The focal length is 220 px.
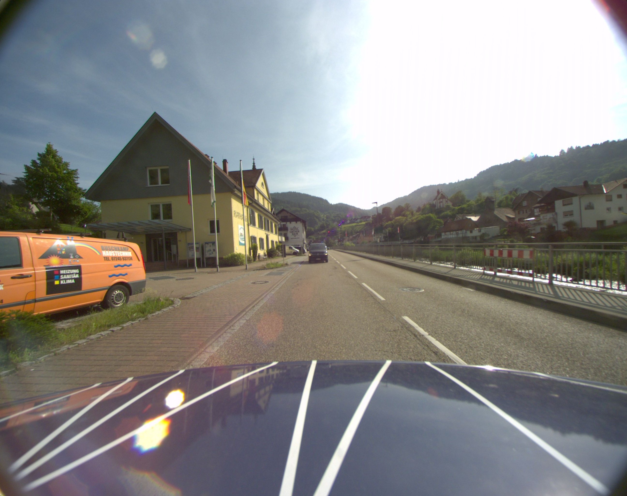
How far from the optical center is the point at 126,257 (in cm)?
611

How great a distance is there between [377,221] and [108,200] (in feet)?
88.5

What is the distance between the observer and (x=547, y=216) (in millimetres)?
53864

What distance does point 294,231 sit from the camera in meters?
66.3

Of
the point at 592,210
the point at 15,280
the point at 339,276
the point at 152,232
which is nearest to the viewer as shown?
the point at 15,280

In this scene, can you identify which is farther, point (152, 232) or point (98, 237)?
point (98, 237)

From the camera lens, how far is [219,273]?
596 inches

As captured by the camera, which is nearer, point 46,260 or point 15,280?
point 15,280

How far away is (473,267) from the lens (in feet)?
31.7

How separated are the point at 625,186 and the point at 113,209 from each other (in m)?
88.3

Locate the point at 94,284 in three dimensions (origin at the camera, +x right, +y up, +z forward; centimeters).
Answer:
(-512, -79, 511)

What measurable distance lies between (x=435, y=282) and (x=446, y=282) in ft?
1.32

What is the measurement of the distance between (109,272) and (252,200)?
19.2 m

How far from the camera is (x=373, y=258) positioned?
71.8 feet

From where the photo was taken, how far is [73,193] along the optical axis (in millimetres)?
25034

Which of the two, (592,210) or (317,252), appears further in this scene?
(592,210)

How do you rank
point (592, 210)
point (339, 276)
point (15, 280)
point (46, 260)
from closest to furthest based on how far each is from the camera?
point (15, 280)
point (46, 260)
point (339, 276)
point (592, 210)

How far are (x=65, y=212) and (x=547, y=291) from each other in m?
42.6

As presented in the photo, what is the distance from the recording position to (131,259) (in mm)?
6297

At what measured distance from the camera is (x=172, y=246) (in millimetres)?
19255

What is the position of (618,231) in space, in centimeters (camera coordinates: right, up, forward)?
(5372, 327, 3898)

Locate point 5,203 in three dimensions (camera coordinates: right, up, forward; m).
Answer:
(-30.43, 4.58, 21.67)

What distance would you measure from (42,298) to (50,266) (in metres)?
0.66
